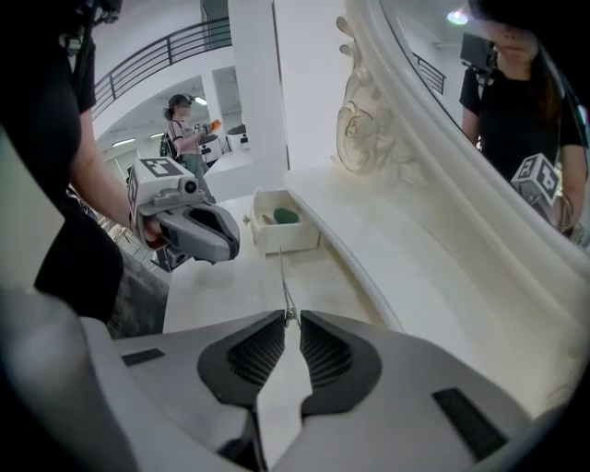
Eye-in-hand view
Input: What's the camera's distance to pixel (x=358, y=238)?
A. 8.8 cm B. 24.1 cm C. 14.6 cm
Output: C.
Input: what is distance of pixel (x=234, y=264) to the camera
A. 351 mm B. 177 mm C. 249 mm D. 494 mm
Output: C.
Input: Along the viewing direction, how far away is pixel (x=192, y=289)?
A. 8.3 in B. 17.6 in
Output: A.
